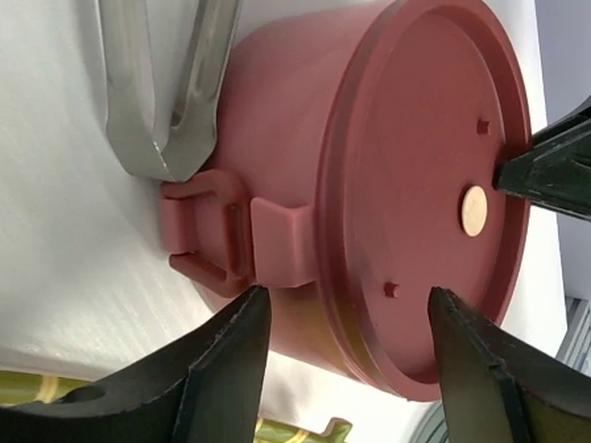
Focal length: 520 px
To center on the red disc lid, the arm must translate right.
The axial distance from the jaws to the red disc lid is 37 millimetres.
